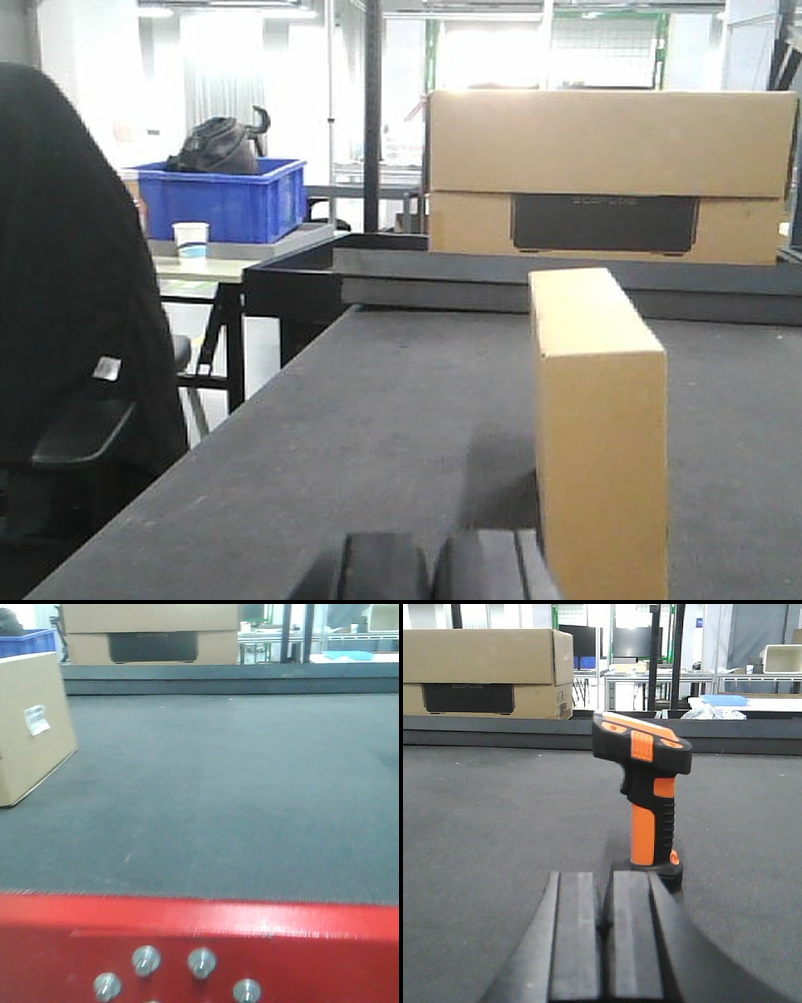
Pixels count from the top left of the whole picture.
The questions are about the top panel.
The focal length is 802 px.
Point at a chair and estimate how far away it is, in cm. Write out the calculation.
Position in the image: (28, 293)
Edges: (51, 80), (51, 540)
Apparent size = 540 - 80 = 460 px
True size ≈ 62.2 cm
Depth = focal length × true size / apparent size = 802 × 62.2 / 460 = 108.4 cm
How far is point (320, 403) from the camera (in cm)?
74.7
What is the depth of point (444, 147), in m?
1.075
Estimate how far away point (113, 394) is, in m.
1.147
